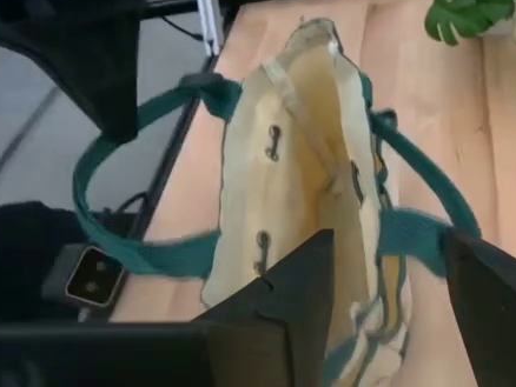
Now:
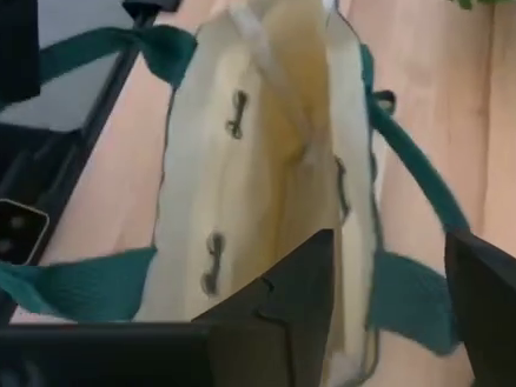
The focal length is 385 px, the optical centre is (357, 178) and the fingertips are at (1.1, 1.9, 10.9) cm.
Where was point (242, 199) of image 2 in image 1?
[282, 208]
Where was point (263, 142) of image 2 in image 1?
[296, 168]
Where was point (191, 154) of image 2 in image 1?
[241, 170]
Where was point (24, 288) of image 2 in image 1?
[133, 256]
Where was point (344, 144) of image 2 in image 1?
[354, 148]
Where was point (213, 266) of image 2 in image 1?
[262, 256]
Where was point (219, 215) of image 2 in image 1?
[265, 218]
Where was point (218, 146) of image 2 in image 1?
[261, 165]
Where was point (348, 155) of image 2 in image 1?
[358, 157]
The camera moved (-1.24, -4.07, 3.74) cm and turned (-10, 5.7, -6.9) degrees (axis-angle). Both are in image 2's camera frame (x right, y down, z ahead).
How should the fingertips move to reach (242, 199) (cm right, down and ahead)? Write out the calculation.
Match in image 1: (282, 208)
Lens distortion: small
With the camera's turn undone = (282, 208) rotated by (10, -5.7, 6.9) degrees = (242, 129)
Disparity in y = 129 - 199 = -70 px
Pixels from centre = 129 - 178 = -49 px
Depth = (focal length * move down - pixels from centre * move ahead) / disparity = (385 * (-4.07) - (-49) * 3.74) / (-70) = (-1566.95 - (-183.26)) / (-70) = -1383.69 / (-70) = 19.8 cm
Right of the camera = (x - centre x) * depth / focal length = (242 - 357) * 19.8 / 385 = -5.9 cm
Down from the camera = (y - centre y) * depth / focal length = (199 - 178) * 19.8 / 385 = 1.1 cm
From the fingertips = (right, down, depth) - fingertips = (-5.9, 1.1, 19.8) - (1.1, 1.9, 10.9) = (-7.0, -0.8, 8.9) cm
Between the fingers? no
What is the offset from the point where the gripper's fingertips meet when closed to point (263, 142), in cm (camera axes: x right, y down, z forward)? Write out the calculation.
Match in image 1: (296, 168)
Lens distortion: small
With the camera's turn undone = (296, 168) rotated by (10, -5.7, 6.9) degrees = (260, 89)
Disparity in y = 89 - 142 = -53 px
Pixels from centre = 89 - 178 = -89 px
Depth = (focal length * move down - pixels from centre * move ahead) / disparity = (385 * (-4.07) - (-89) * 3.74) / (-53) = (-1566.95 - (-332.86)) / (-53) = -1234.09 / (-53) = 23.3 cm
Right of the camera = (x - centre x) * depth / focal length = (263 - 357) * 23.3 / 385 = -5.7 cm
Down from the camera = (y - centre y) * depth / focal length = (142 - 178) * 23.3 / 385 = -2.2 cm
From the fingertips = (right, down, depth) - fingertips = (-5.7, -2.2, 23.3) - (1.1, 1.9, 10.9) = (-6.8, -4.1, 12.4) cm
Between the fingers? no
